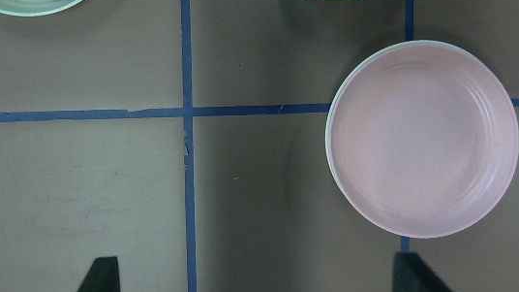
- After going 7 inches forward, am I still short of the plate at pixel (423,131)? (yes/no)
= Yes
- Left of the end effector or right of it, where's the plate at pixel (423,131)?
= right
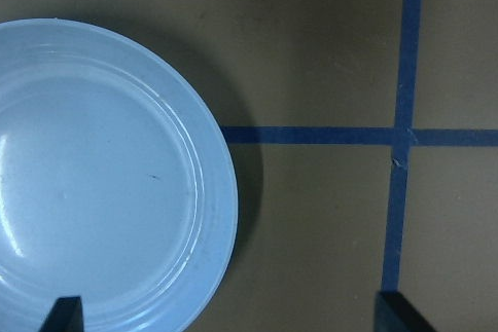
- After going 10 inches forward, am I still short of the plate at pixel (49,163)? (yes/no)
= No
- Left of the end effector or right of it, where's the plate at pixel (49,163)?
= left
